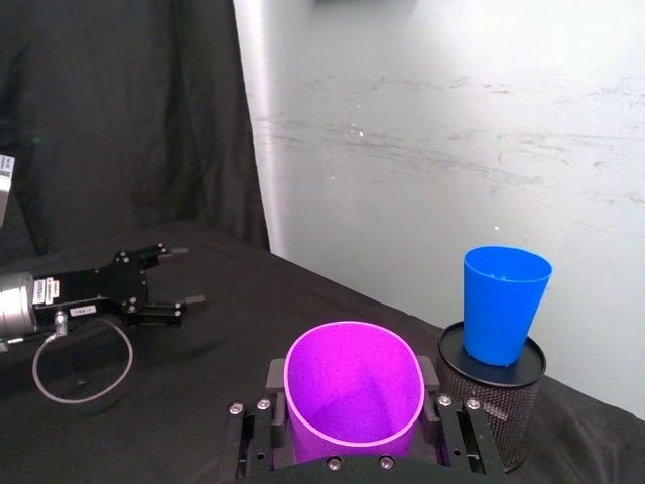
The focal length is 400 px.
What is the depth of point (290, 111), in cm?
99.2
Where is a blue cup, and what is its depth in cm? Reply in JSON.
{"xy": [511, 289], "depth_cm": 27.7}
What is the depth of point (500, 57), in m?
0.631
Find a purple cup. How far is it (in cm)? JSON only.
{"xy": [355, 390], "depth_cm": 17.1}
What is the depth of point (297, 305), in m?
0.575
